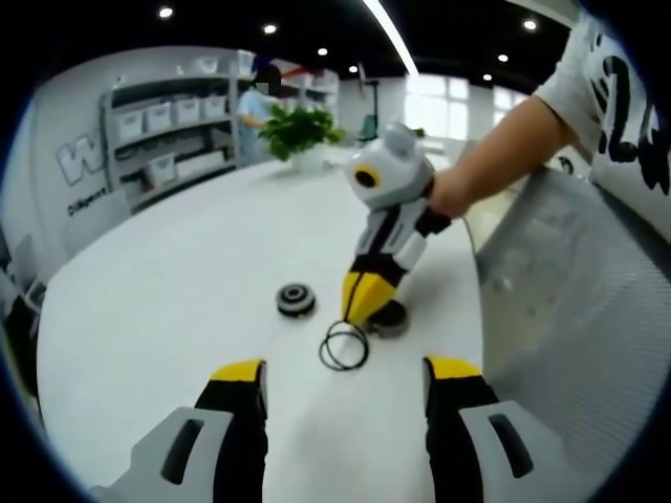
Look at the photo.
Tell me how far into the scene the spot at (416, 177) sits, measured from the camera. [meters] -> The spot at (416, 177) has a depth from the camera of 0.187 meters.
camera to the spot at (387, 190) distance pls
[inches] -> The camera sees the spot at (387, 190) at a depth of 8.0 inches.
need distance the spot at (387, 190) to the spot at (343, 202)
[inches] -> Going straight from the spot at (387, 190) to the spot at (343, 202) covers 13.1 inches.
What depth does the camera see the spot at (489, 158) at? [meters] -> The estimated depth of the spot at (489, 158) from the camera is 0.199 meters.
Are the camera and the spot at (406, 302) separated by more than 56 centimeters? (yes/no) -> no
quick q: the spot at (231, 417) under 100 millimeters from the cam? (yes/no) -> yes
